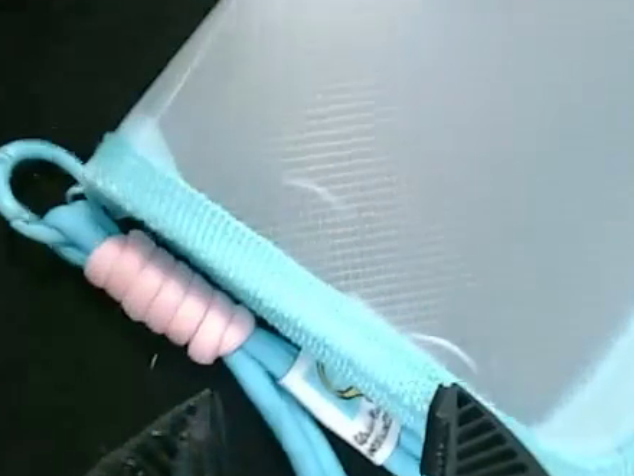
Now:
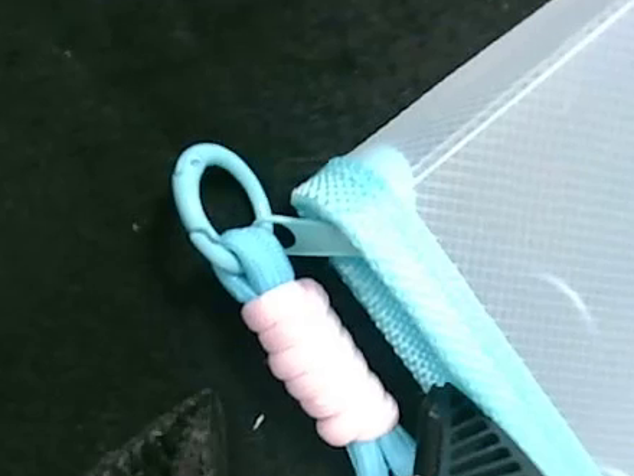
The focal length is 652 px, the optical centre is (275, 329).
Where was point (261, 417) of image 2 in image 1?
[160, 354]
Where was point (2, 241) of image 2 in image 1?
out of view
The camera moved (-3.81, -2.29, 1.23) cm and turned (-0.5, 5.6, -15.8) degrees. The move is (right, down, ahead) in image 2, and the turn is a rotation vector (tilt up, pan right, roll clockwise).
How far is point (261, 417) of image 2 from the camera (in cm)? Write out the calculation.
Same point in image 1: (160, 354)
Lens distortion: small
Without the rotation = (160, 354) rotated by (0.5, -5.6, 15.8) degrees = (92, 307)
Shift in x = 92 − 261 = -169 px
Pixels from centre = 92 − 275 = -183 px
Depth = (focal length × move right − pixels from centre × move ahead) ÷ shift = (652 × (-3.81) − (-183) × 1.23) ÷ (-169) = (-2484.12 − (-225.09)) ÷ (-169) = -2259.03 ÷ (-169) = 13.4 cm
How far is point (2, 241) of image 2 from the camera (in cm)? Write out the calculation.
Same point in image 1: out of view, so can't triangulate
Estimated depth ≈ 12.0 cm
